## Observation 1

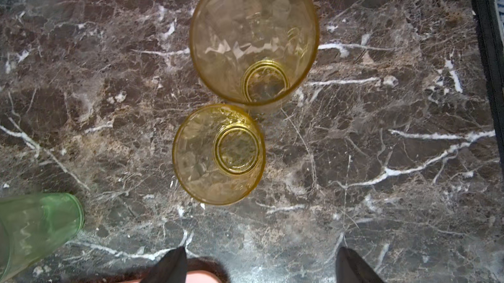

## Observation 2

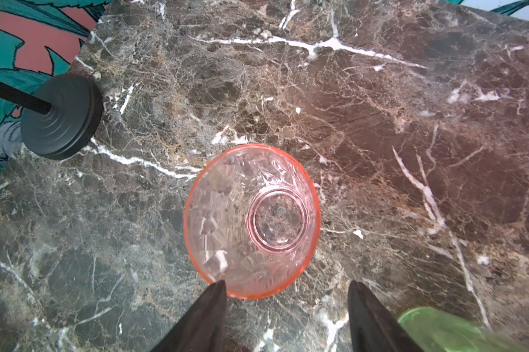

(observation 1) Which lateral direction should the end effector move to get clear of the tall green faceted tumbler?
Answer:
Right
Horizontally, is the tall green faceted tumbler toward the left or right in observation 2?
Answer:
Right
